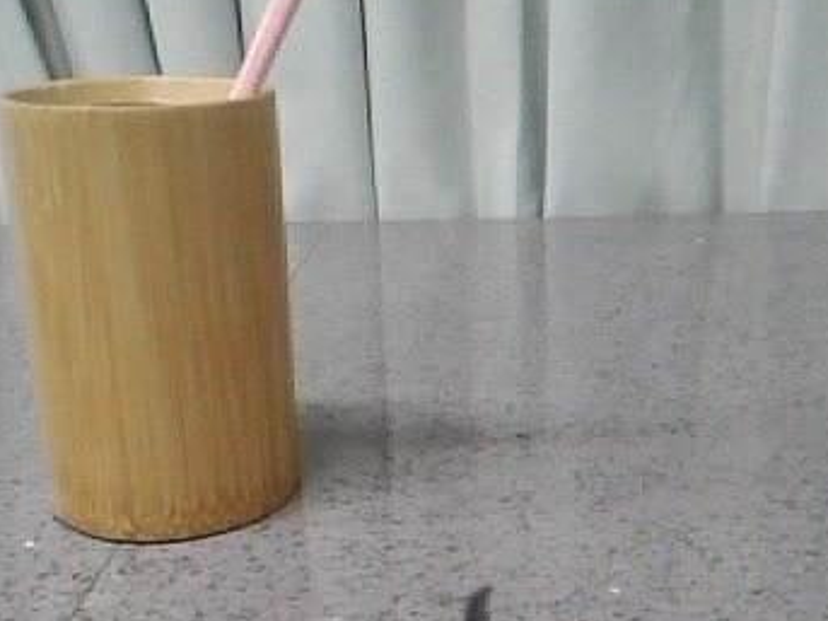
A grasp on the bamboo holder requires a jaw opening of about 7.5 centimeters.
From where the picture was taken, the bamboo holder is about 33.7 centimeters away.
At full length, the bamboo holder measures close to 15.0 centimeters.
